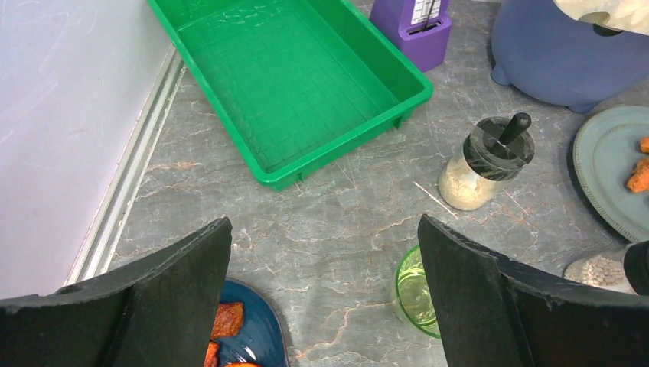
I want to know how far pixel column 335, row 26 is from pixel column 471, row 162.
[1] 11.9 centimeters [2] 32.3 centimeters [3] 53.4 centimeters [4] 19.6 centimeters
2
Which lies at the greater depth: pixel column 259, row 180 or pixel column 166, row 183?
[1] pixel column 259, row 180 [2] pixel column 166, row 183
2
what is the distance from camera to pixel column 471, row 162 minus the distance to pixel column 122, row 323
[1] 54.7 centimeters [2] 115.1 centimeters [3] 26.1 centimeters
3
